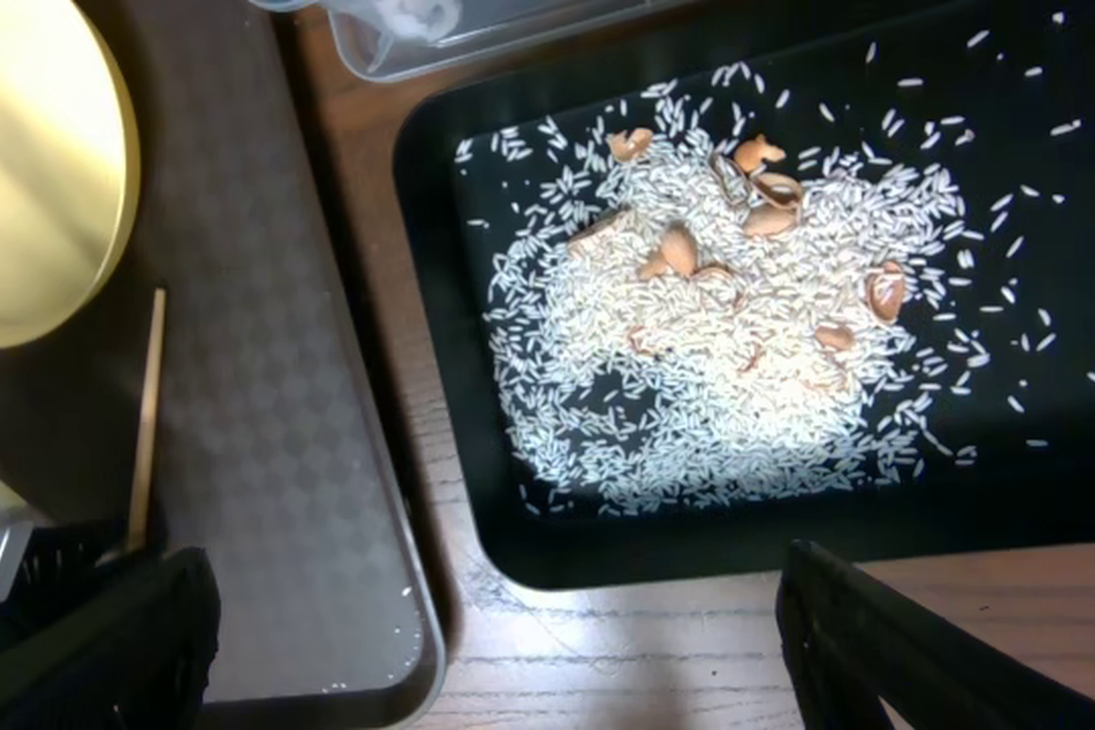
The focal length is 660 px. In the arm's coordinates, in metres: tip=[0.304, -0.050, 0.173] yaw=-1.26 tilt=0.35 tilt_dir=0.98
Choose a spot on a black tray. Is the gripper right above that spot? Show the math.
Black tray: pixel (1055, 495)
Spot straight below the gripper: (585, 382)
Error right in the image ~ 0.166 m
Error up in the image ~ -0.030 m
Image right, in the arm's axes = (cos(yaw), sin(yaw)) = (cos(-1.26), sin(-1.26)) = (0.306, -0.952)
Image up, in the arm's axes = (-sin(yaw), cos(yaw)) = (0.952, 0.306)
Move = error right * image right + error up * image up = 0.166 * (0.306, -0.952) + (-0.030) * (0.952, 0.306) = (0.022, -0.167) m
Goal = tip + move = (0.304, -0.050) + (0.022, -0.167) = (0.326, -0.217) m
Length of the move = sqrt(0.022**2 + (-0.167)**2) = 0.168 m
Lined up (within 0.02 m)? 0.168 >= 0.02, so no
